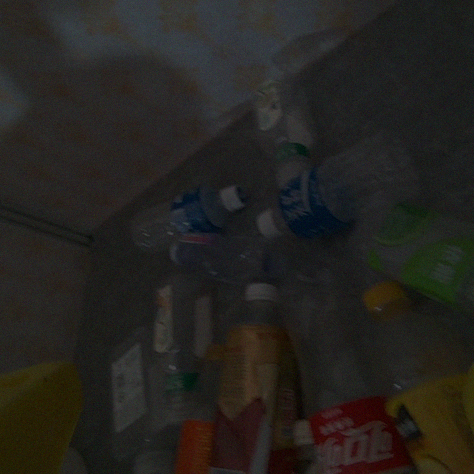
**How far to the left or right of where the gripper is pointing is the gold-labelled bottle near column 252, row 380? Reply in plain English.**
Lining my fingers up with the gold-labelled bottle near column 252, row 380 takes a sideways move of 0.016 metres to the left.

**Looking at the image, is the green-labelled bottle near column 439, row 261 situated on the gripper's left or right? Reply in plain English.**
Relative to my fingers, the green-labelled bottle near column 439, row 261 is on my right.

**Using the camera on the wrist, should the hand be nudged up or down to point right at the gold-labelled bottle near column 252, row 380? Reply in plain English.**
As shown by the wrist cam, the gripper reaches the gold-labelled bottle near column 252, row 380 in aim by moving down.

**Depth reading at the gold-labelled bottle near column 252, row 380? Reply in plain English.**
The camera is separated from the gold-labelled bottle near column 252, row 380 by 0.318 metres.

